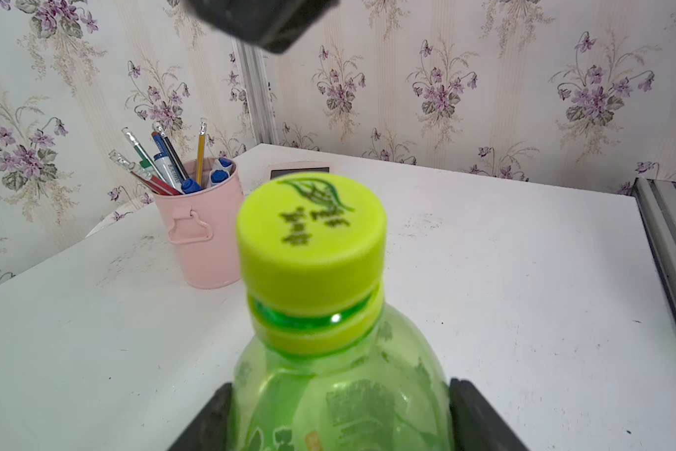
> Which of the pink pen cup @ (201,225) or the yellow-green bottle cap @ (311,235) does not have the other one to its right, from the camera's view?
The yellow-green bottle cap.
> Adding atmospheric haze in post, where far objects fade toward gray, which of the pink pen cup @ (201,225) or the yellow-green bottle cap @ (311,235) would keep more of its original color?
The yellow-green bottle cap.
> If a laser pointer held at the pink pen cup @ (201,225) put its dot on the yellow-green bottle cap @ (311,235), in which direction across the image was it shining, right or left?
Right.
